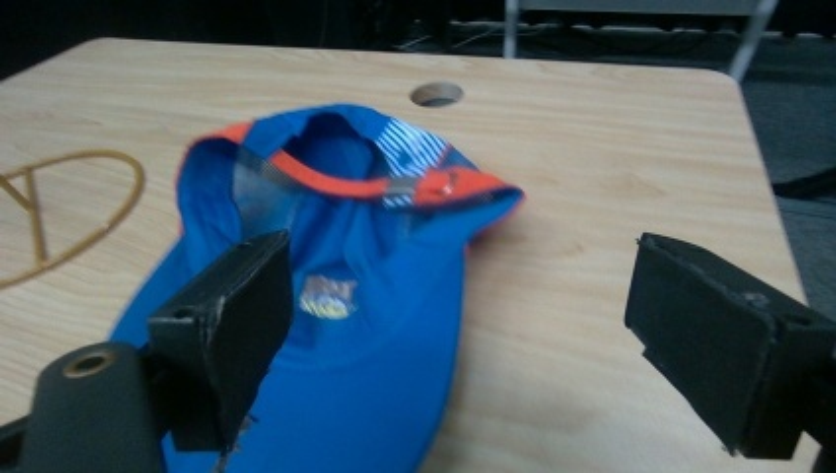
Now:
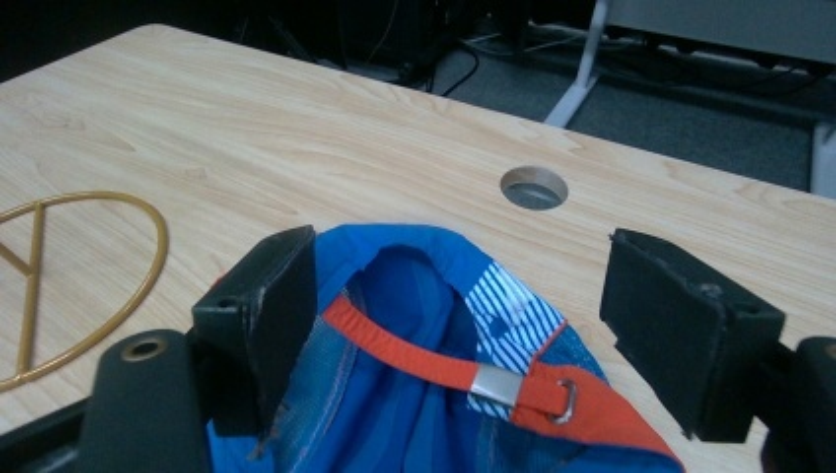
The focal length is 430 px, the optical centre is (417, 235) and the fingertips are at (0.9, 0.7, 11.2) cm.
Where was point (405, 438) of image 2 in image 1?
[343, 238]
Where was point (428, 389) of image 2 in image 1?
[357, 207]
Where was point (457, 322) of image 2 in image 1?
[376, 168]
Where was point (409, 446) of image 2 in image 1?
[345, 241]
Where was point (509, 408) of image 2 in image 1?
[413, 196]
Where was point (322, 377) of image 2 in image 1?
[278, 216]
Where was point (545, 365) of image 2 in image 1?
[437, 170]
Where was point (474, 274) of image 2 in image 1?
[381, 127]
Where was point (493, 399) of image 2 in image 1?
[401, 192]
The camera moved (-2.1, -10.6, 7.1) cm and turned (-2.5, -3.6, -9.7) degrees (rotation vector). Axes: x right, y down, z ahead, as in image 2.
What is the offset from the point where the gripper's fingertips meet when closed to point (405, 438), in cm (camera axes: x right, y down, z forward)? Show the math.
In image 1: (343, 238)
Lens distortion: small
With the camera's turn undone = (343, 238) rotated by (2.5, 3.6, 9.7) degrees = (372, 209)
Disparity in y = 209 − 438 = -229 px
Pixels from centre = 209 − 235 = -26 px
Depth = (focal length × move down − pixels from centre × move ahead) / disparity = (430 × (-10.6) − (-26) × 7.1) / (-229) = (-4558 − (-184.6)) / (-229) = -4373.4 / (-229) = 19.1 cm
Right of the camera = (x − centre x) × depth / focal length = (405 − 417) × 19.1 / 430 = -0.5 cm
Down from the camera = (y − centre y) × depth / focal length = (438 − 235) × 19.1 / 430 = 9.0 cm
From the fingertips = (right, down, depth) − fingertips = (-0.5, 9.0, 19.1) − (0.9, 0.7, 11.2) = (-1.4, 8.3, 7.9) cm
Between the fingers? no
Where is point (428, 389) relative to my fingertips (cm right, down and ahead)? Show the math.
In image 1: (357, 207)
Lens distortion: small
With the camera's turn undone = (357, 207) rotated by (2.5, 3.6, 9.7) degrees = (391, 181)
Disparity in y = 181 − 389 = -208 px
Pixels from centre = 181 − 235 = -54 px
Depth = (focal length × move down − pixels from centre × move ahead) / disparity = (430 × (-10.6) − (-54) × 7.1) / (-208) = (-4558 − (-383.4)) / (-208) = -4174.6 / (-208) = 20.1 cm
Right of the camera = (x − centre x) × depth / focal length = (428 − 417) × 20.1 / 430 = 0.5 cm
Down from the camera = (y − centre y) × depth / focal length = (389 − 235) × 20.1 / 430 = 7.2 cm
From the fingertips = (right, down, depth) − fingertips = (0.5, 7.2, 20.1) − (0.9, 0.7, 11.2) = (-0.4, 6.5, 8.9) cm
Between the fingers? no
